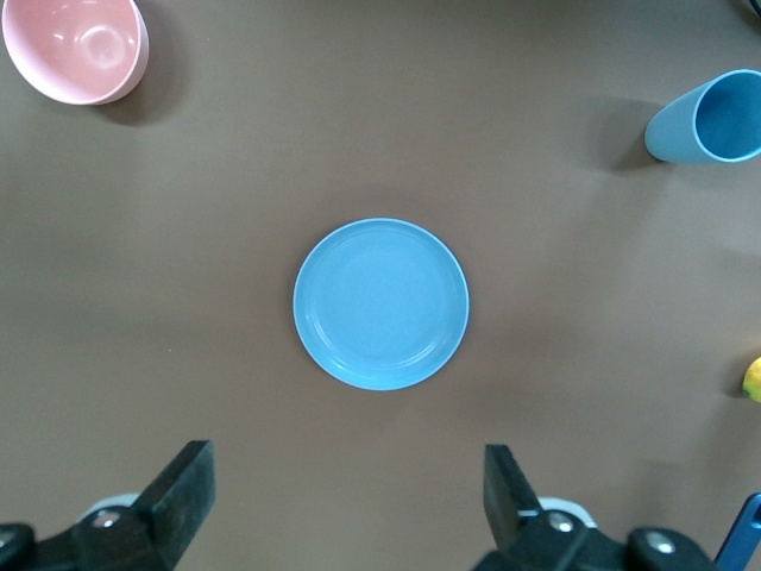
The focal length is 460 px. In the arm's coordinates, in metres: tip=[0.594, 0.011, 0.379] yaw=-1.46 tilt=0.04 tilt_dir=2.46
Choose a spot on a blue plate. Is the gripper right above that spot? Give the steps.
Blue plate: at (382, 290)
Going straight down, the gripper lands at: (379, 292)
Error right in the image ≈ 0.003 m
Error up in the image ≈ 0.002 m
Image right, in the arm's axes = (cos(yaw), sin(yaw)) = (cos(-1.46), sin(-1.46)) = (0.111, -0.994)
Image up, in the arm's axes = (-sin(yaw), cos(yaw)) = (0.994, 0.111)
Move = error right × image right + error up × image up = 0.003 × (0.111, -0.994) + 0.002 × (0.994, 0.111) = (0.002, -0.003) m
Goal = tip + move = (0.594, 0.011) + (0.002, -0.003) = (0.596, 0.008) m
Distance to move = √(0.002² + (-0.003)²) = 0.004 m
Lined up (within 0.02 m)? 0.004 < 0.02, so yes
